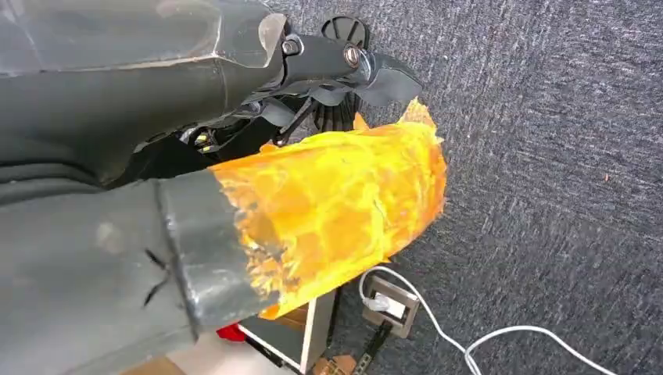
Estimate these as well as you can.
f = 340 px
Between the spot at pixel (632,276) and the spot at pixel (381,354), the greater distance from the camera belongs to the spot at pixel (381,354).
The spot at pixel (597,287) appears at a camera distance of 547 millimeters.
Comparing how far the spot at pixel (568,189) and the spot at pixel (370,112) are from the camera, the nearer is the spot at pixel (568,189).
The estimated distance from the spot at pixel (632,276) to the spot at pixel (597,287) is 49 millimeters.
The spot at pixel (461,223) appears at a camera distance of 626 millimeters.
